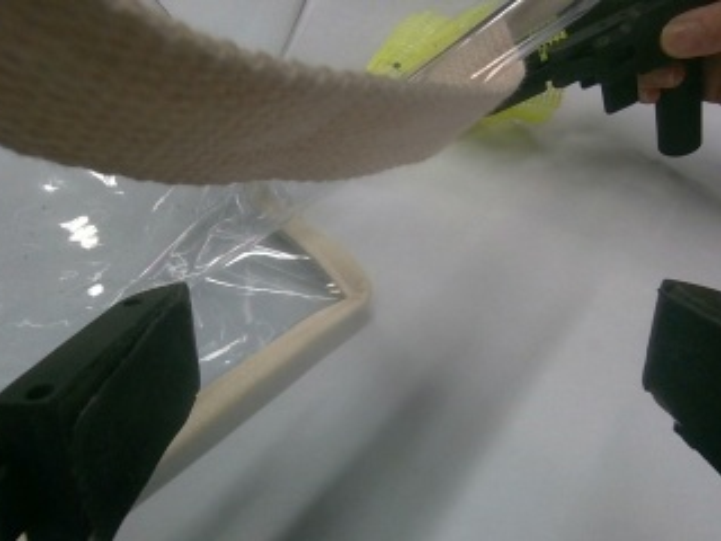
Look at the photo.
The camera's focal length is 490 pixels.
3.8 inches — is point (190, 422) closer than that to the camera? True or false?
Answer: False.
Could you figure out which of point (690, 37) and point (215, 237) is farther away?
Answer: Point (690, 37).
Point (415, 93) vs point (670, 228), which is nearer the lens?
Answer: Point (415, 93).
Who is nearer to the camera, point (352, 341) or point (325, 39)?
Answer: Point (352, 341).
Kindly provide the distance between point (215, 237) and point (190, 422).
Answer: 2.9 inches.
